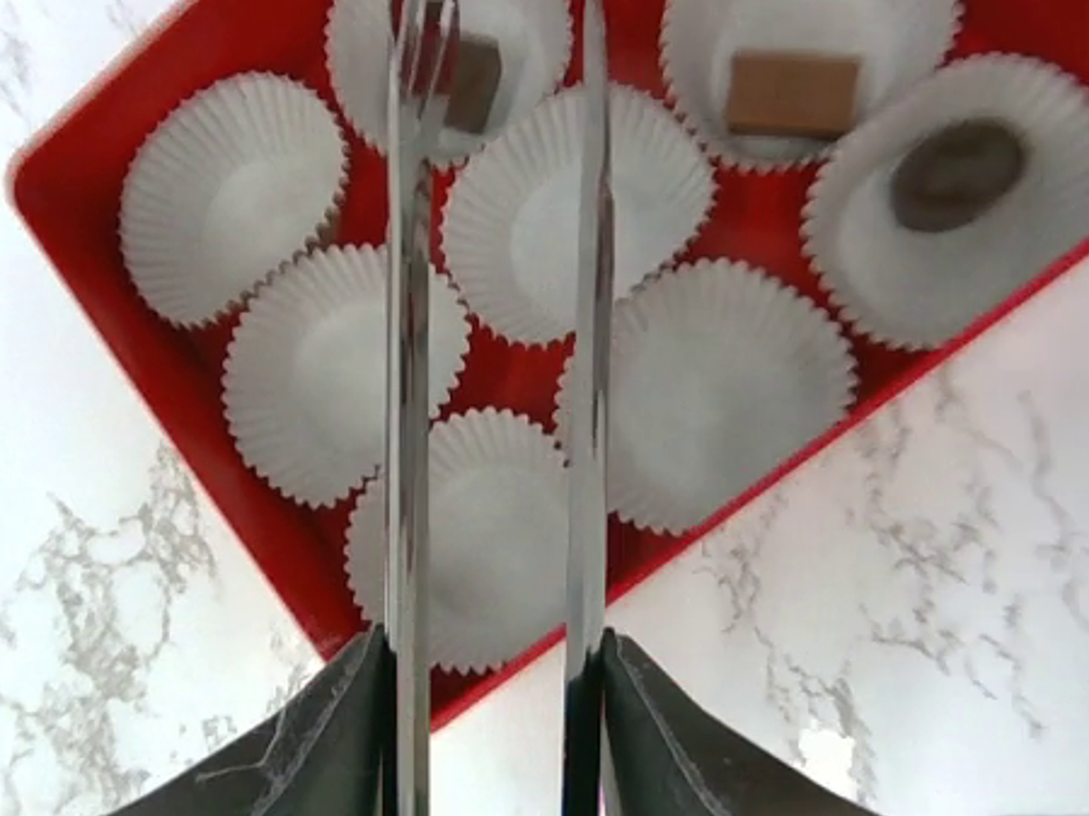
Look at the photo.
In image terms, the vertical direction the tan square at x=792, y=90 must move to reach the red tray at x=134, y=284 is down.
Carrying the red tray at x=134, y=284 to the tan square at x=792, y=90 means a horizontal move to the right in the frame.
For the red tray at x=134, y=284 to get to the brown square at x=477, y=81, it must be dragged across the image to the right.
Vertical direction in the photo, the red tray at x=134, y=284 to the brown square at x=477, y=81: up.
